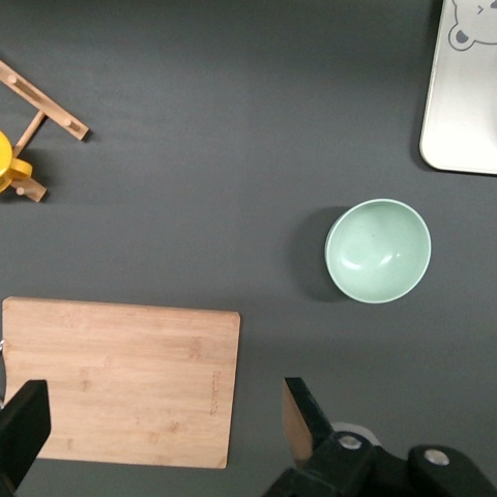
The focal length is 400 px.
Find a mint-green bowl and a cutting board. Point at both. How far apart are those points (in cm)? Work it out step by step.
Mint-green bowl: at (379, 243), depth ≈ 54.8 cm
Cutting board: at (140, 377), depth ≈ 57.0 cm
Gap across the image ≈ 38.1 cm
Depth gap = 57.0 - 54.8 = 2.2 cm
Distance = √(gap across the image² + depth gap²) = √(38.1² + 2.2²) = 38.2 cm
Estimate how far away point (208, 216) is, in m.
0.551
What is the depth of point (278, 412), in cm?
59.5
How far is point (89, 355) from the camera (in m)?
0.565
